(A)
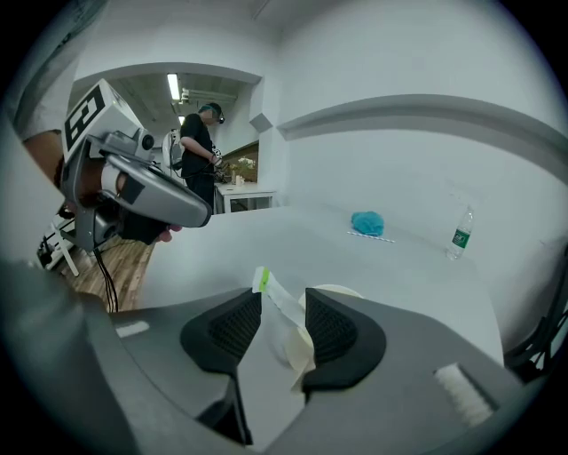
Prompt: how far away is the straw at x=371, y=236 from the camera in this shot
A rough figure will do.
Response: 19 in

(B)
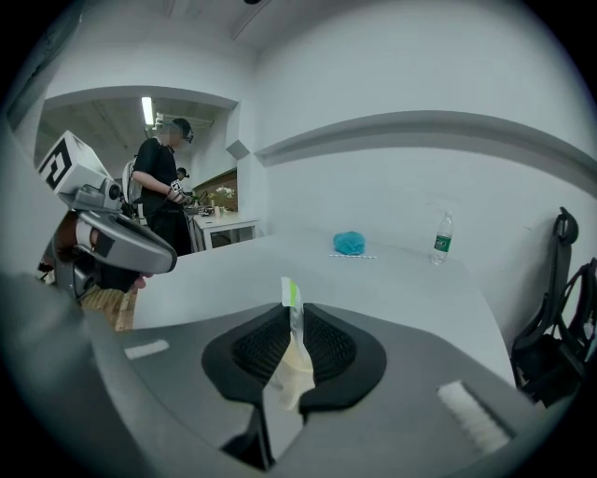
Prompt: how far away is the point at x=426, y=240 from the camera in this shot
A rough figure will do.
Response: 25 in

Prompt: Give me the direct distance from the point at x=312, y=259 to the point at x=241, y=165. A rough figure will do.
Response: 62 in

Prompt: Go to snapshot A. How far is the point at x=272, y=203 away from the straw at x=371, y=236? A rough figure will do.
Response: 44 in

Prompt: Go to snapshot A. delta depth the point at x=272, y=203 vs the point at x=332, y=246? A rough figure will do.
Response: 41 in

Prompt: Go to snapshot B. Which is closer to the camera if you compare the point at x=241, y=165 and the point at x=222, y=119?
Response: The point at x=241, y=165

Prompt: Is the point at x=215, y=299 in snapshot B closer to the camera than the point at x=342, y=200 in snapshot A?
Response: Yep

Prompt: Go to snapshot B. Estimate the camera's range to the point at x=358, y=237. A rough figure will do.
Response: 24 in

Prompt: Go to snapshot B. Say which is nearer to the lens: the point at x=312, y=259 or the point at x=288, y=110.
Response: The point at x=312, y=259

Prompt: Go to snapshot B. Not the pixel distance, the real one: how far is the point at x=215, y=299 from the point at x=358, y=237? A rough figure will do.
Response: 23 in

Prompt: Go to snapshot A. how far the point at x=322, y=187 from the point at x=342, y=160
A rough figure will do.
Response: 11 in

